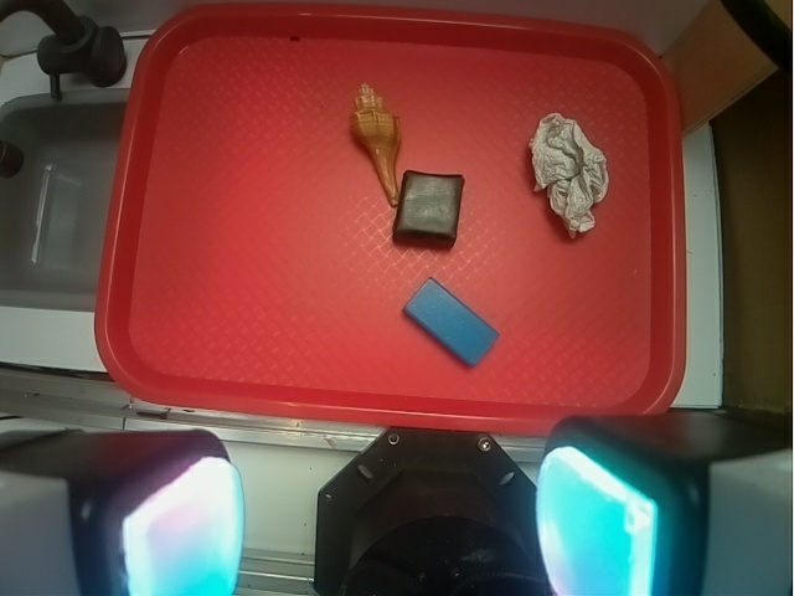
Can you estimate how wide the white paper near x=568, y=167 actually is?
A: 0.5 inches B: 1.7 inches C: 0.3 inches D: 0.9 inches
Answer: B
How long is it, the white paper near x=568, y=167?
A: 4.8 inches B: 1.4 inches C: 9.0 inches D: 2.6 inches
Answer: D
